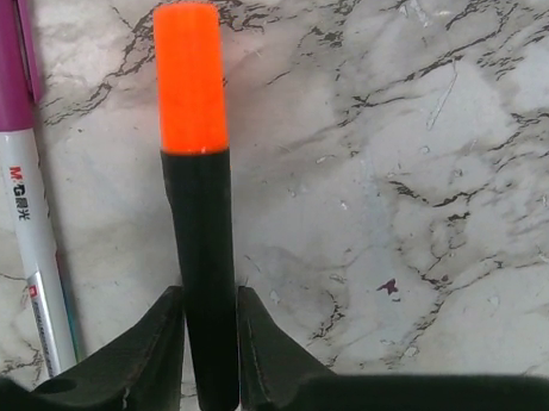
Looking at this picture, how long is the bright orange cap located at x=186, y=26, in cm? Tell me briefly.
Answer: The estimate for the length of the bright orange cap located at x=186, y=26 is 3.2 centimetres.
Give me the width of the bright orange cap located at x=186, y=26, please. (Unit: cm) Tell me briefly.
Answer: The width across the bright orange cap located at x=186, y=26 works out to 1.4 centimetres.
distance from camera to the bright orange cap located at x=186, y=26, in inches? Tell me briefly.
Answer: The bright orange cap located at x=186, y=26 has a depth from the camera of 3.9 inches.
